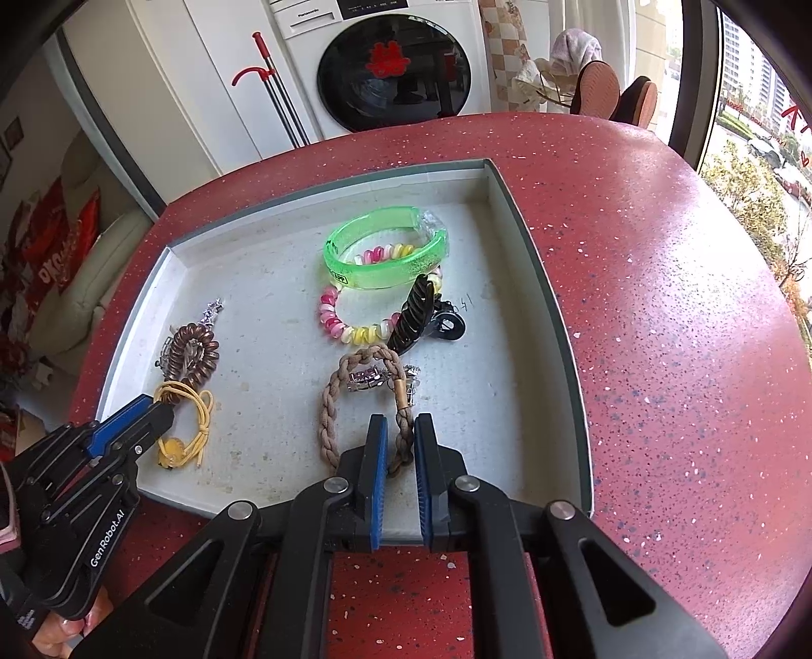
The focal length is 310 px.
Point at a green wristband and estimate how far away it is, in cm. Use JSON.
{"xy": [401, 270], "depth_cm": 15.5}
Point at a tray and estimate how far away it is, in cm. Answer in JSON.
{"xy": [500, 392], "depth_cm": 13.5}
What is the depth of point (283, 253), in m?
0.217
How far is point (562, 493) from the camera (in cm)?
9.8
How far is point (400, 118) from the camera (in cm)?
86.6
